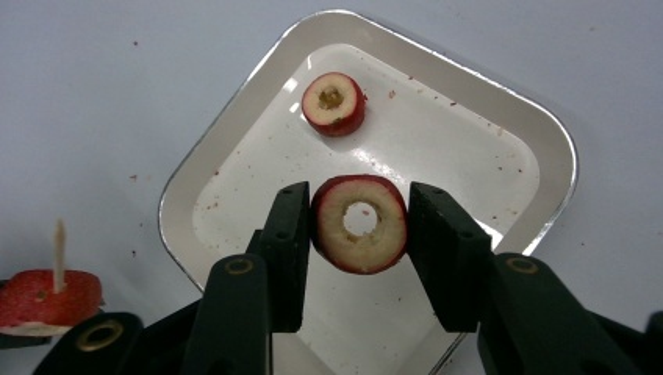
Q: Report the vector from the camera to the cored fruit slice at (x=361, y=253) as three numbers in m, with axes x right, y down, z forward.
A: (0.007, 0.016, 0.081)
